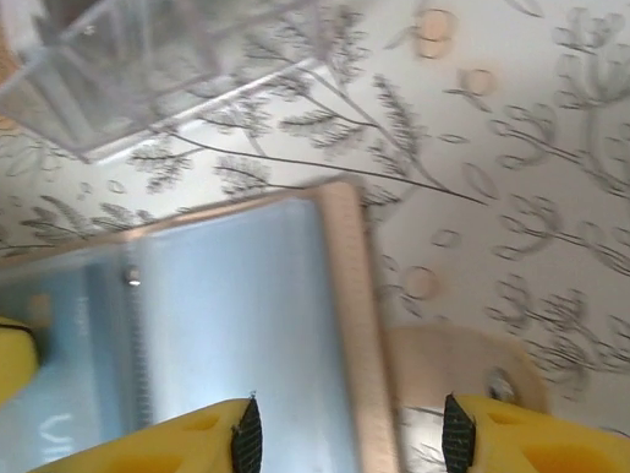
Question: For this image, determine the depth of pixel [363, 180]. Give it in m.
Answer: 0.133

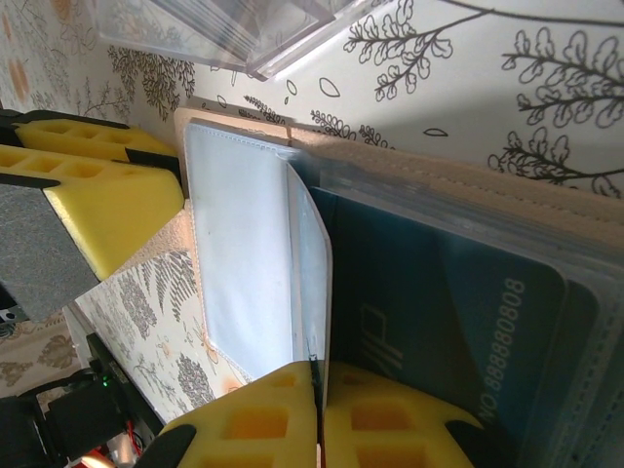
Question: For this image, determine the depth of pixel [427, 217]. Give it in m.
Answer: 0.069

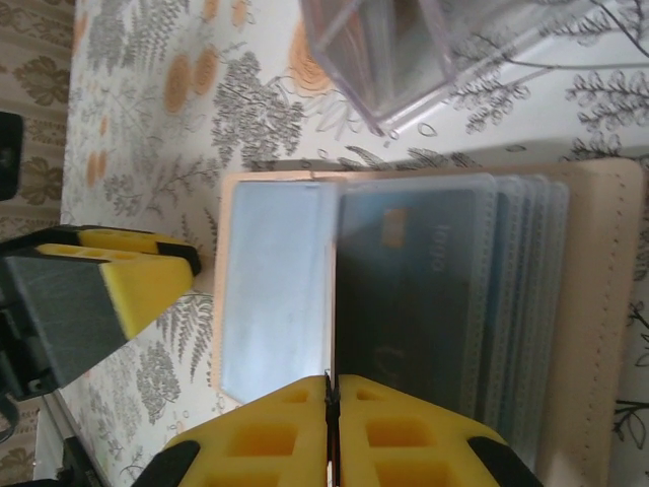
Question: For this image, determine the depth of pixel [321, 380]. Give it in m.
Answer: 0.085

